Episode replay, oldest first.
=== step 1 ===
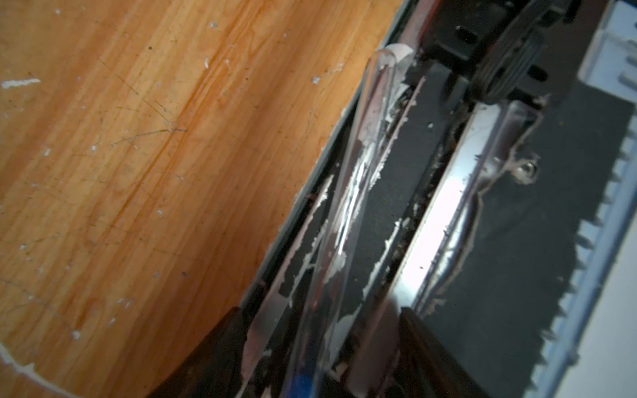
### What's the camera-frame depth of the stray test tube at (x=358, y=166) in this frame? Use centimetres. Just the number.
10.6

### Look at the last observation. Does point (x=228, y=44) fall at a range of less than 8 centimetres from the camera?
nope

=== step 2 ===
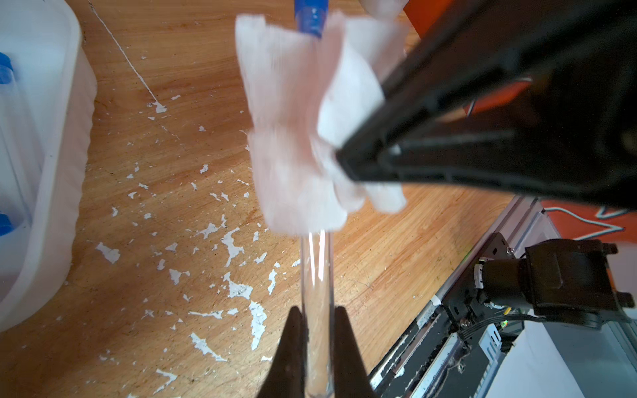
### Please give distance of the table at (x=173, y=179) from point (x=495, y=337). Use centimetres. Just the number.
47.8

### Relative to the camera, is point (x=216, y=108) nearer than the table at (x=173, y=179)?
nope

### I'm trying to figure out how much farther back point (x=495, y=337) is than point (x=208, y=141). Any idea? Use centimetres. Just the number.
8.8

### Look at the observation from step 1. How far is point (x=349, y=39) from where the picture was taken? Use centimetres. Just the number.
11.1

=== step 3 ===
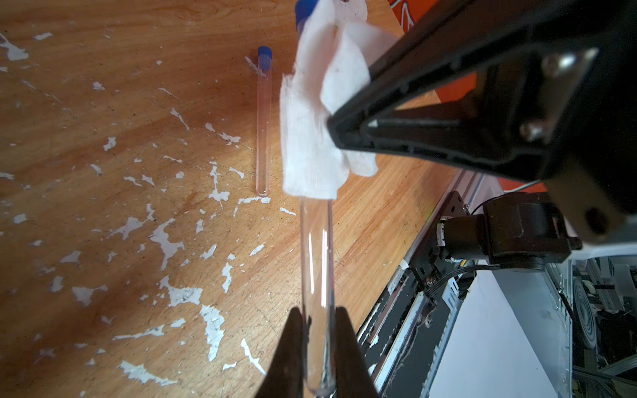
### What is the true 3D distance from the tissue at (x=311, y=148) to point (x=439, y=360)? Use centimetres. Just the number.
36.1

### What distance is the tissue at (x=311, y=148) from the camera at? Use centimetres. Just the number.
9.6

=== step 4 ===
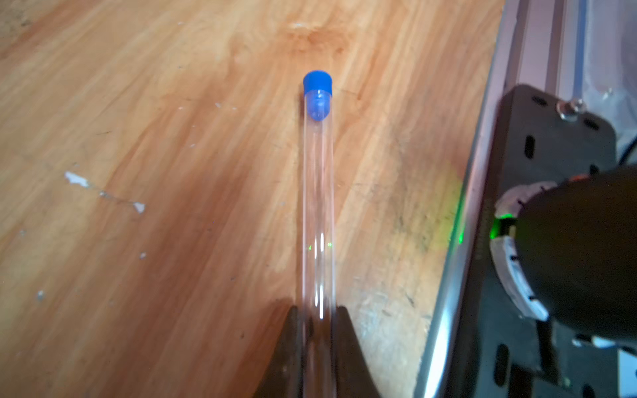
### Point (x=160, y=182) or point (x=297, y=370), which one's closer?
point (x=297, y=370)

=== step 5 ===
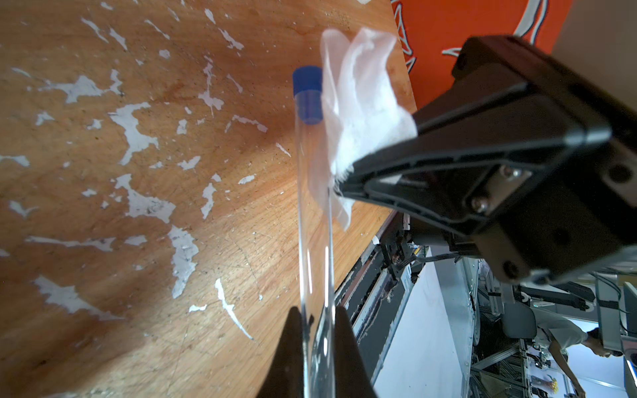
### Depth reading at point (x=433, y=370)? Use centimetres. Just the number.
42.1

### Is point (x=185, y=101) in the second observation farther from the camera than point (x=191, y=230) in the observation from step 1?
yep

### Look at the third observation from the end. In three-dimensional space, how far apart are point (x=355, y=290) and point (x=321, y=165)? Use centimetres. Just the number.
20.5

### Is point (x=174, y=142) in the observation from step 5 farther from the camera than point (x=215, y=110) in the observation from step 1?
yep

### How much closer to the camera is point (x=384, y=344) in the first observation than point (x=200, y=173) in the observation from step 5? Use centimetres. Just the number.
5.1

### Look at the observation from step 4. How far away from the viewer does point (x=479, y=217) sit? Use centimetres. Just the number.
12.2

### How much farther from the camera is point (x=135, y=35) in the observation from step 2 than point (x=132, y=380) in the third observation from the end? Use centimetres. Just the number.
10.1

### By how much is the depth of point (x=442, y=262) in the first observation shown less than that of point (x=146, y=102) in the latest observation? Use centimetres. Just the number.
3.0

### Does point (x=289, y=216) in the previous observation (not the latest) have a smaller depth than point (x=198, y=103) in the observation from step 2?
yep

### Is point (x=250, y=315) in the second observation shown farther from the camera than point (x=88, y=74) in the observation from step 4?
yep

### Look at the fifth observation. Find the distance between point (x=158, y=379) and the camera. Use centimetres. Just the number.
12.1

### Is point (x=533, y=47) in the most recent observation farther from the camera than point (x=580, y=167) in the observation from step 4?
nope

